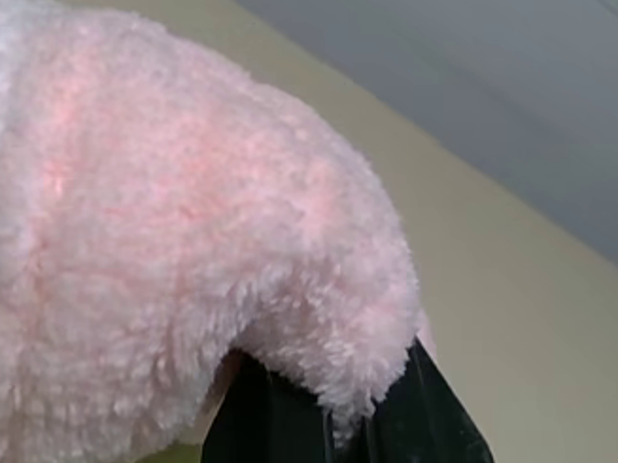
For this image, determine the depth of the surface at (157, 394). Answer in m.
Approximately 0.083 m
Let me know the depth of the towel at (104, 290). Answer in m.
Approximately 0.077 m
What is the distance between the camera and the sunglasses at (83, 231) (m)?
This photo doesn't show any sunglasses.
